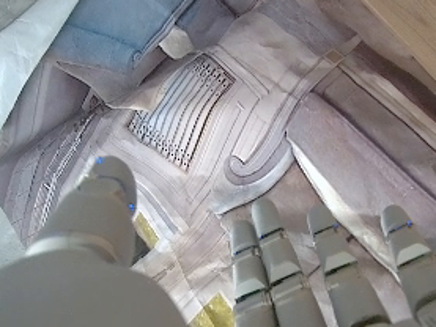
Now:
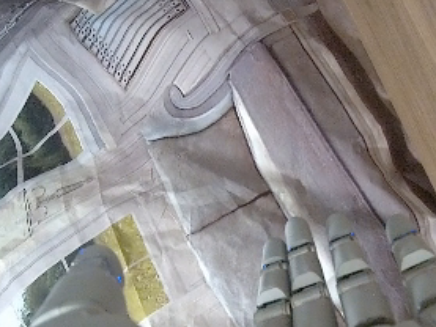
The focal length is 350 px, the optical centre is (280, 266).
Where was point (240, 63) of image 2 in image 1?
[295, 118]
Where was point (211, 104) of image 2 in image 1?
[272, 164]
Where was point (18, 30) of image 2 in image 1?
[83, 146]
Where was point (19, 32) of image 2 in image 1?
[85, 147]
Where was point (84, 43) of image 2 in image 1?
[143, 140]
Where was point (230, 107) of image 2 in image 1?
[292, 162]
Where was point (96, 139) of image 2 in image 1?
[169, 224]
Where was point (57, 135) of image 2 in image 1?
[133, 230]
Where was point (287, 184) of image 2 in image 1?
[367, 224]
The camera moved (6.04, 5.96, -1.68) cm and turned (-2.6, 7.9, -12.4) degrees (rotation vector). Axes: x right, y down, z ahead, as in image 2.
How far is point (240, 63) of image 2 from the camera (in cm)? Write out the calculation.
Same point in image 1: (295, 118)
Lens distortion: small, but non-square pixels can throw off triangulation
Depth ≈ 55.0 cm
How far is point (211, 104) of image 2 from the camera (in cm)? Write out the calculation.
Same point in image 1: (272, 164)
Lens distortion: small, but non-square pixels can throw off triangulation
Depth ≈ 59.0 cm
